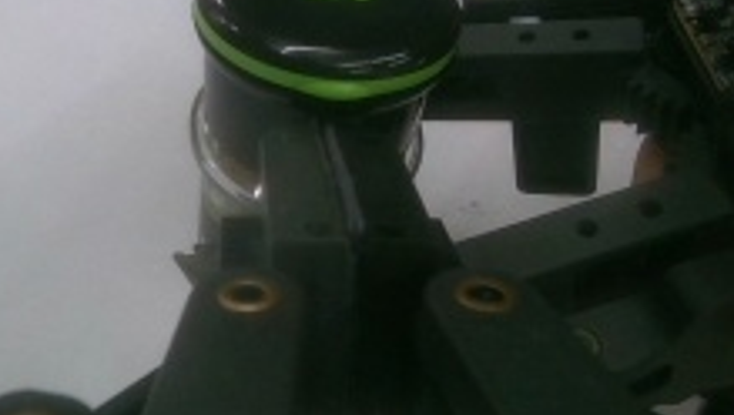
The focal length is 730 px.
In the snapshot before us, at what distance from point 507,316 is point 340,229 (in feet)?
0.063

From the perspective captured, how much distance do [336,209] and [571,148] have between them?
0.096m

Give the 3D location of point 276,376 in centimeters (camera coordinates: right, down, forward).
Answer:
(-0.8, 1.4, 6.3)

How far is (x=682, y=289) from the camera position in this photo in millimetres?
106

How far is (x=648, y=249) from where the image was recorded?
0.368 ft

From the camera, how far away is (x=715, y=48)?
0.126 m

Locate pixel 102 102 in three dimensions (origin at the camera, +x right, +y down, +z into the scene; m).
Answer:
(-0.087, -0.034, 0.228)

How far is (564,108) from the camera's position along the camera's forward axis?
0.499ft

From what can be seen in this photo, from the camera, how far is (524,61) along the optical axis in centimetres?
14.5

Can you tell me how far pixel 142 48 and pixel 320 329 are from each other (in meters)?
0.198

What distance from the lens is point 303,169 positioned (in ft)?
0.285

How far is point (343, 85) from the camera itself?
8.7 cm

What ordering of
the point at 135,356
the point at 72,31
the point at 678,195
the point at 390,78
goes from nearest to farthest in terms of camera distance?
the point at 390,78 < the point at 678,195 < the point at 135,356 < the point at 72,31

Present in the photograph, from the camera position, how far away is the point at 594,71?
0.145m

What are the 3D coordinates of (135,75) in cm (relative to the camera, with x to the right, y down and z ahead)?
(-7.9, -4.5, 23.9)

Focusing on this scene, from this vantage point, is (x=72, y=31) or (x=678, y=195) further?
(x=72, y=31)

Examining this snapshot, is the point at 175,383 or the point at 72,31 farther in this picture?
the point at 72,31

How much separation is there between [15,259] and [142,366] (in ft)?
0.156

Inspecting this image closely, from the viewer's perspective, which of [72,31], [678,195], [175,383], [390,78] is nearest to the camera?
[175,383]

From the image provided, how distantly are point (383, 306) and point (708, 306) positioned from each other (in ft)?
0.157

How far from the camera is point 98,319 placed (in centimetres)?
18.3

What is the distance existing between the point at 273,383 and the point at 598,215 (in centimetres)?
5.7

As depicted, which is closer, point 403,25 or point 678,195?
point 403,25
